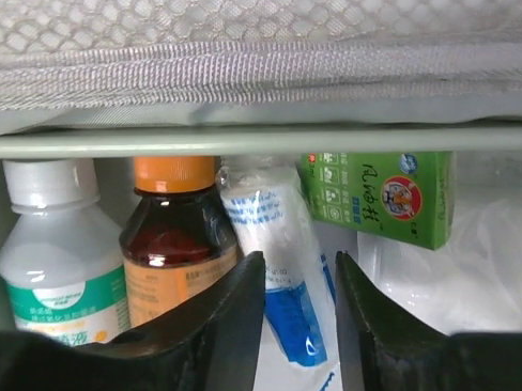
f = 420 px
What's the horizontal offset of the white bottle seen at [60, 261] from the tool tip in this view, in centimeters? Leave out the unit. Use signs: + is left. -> 8.6
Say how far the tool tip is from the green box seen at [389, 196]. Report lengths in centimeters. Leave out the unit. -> 3.9
